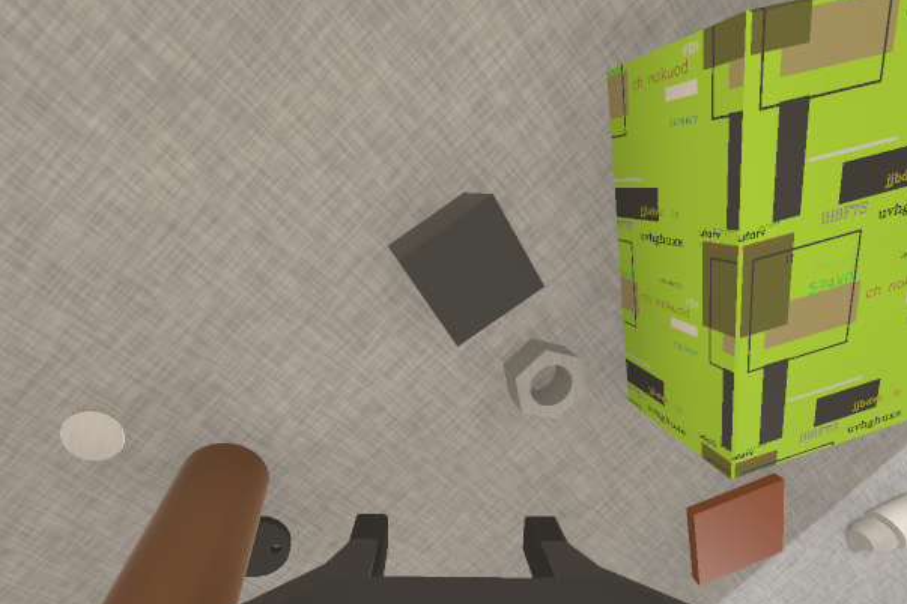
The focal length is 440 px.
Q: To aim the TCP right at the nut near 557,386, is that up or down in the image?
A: Up
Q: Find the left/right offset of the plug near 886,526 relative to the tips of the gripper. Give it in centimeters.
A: Right by 23.1 centimeters
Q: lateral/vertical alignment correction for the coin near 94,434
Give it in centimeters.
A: Left by 12.1 centimeters, then up by 2.8 centimeters
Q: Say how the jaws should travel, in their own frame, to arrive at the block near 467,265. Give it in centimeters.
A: Right by 0.2 centimeters, then up by 8.4 centimeters, then back by 0.4 centimeters
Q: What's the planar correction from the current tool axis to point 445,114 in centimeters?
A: Left by 0.3 centimeters, then up by 13.1 centimeters
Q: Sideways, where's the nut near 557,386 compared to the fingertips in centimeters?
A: Right by 4.2 centimeters
